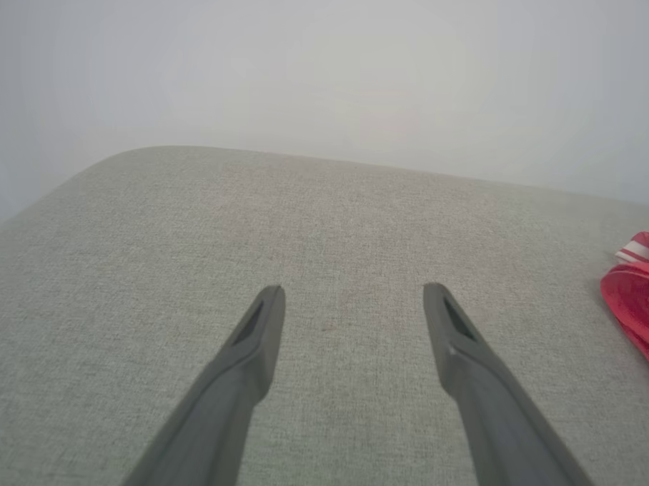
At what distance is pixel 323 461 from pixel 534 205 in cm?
34.4

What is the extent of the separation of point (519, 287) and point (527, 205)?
157mm

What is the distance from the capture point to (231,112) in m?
0.658

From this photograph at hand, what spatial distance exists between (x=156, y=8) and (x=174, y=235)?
479mm

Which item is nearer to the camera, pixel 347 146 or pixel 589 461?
pixel 589 461

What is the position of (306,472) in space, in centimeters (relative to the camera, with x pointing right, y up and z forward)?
(-0.8, -10.9, 16.7)

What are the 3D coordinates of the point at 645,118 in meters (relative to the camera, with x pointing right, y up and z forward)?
(0.582, 0.228, 0.567)

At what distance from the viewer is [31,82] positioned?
26.41 inches

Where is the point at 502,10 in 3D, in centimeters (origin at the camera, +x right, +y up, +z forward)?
(27.5, 36.2, 50.6)

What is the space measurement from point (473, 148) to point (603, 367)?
1.695 ft

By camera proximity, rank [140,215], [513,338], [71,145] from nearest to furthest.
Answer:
[513,338] → [140,215] → [71,145]

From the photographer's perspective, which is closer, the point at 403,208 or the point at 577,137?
the point at 403,208

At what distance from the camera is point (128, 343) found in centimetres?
22.0

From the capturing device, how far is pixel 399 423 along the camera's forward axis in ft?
0.601

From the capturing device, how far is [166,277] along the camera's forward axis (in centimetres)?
26.3

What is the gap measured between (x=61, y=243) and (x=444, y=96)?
1.888 feet

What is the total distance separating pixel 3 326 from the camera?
0.755 ft

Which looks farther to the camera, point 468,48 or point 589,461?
point 468,48

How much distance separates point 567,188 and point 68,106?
3.234ft

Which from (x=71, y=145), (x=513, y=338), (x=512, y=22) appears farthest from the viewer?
(x=71, y=145)

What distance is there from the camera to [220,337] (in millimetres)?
223

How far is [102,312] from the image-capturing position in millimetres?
239

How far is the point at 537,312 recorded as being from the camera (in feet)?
0.783
